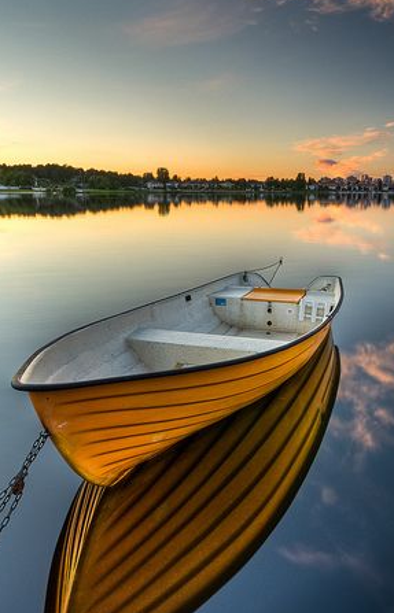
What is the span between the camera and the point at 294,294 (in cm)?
1130

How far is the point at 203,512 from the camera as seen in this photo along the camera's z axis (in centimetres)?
576

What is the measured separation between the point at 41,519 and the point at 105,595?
183 centimetres

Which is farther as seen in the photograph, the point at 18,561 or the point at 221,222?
the point at 221,222

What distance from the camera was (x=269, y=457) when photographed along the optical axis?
23.0 feet

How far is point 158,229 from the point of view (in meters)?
41.7

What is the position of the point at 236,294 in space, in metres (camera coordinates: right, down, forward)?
(1.13, -0.36, 11.48)

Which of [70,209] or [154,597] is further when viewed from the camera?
[70,209]

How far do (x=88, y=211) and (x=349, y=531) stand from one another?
213 ft

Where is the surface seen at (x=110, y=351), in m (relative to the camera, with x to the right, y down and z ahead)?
(-1.46, 0.76, 7.27)

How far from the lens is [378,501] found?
6239 millimetres

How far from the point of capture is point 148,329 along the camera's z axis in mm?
8180

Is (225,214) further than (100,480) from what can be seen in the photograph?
Yes

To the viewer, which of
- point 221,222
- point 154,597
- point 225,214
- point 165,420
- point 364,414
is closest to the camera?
point 154,597

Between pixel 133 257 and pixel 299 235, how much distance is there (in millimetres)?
18452

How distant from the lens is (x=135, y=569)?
497cm

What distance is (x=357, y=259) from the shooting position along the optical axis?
26.3m

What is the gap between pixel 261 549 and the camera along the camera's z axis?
5.34 meters

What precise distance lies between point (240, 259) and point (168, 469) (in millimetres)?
22072

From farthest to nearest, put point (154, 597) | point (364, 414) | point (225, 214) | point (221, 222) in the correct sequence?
point (225, 214) > point (221, 222) > point (364, 414) > point (154, 597)

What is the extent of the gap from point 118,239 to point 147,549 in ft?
104

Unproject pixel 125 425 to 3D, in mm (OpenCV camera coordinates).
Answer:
(-865, 1463, 5270)

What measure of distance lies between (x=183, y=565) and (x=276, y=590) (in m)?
1.12
